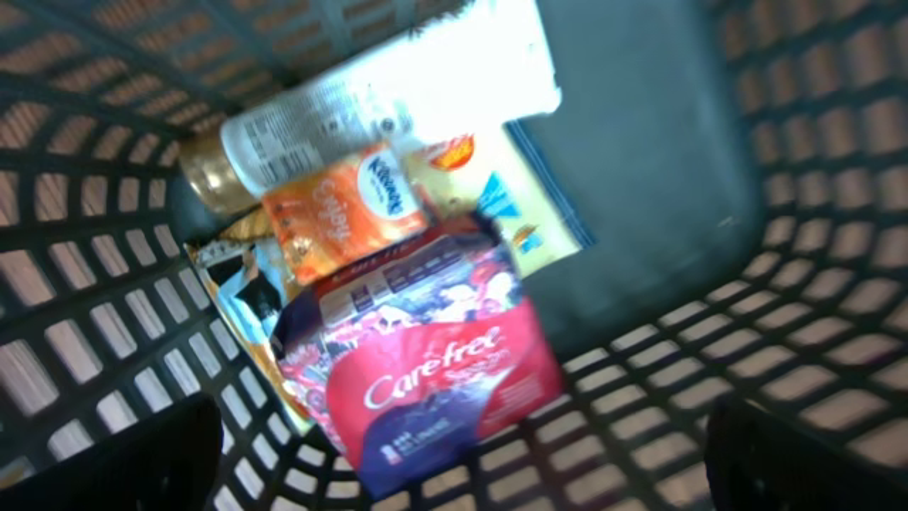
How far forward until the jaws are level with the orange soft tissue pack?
About 6.0 inches
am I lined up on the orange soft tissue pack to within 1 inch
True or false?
False
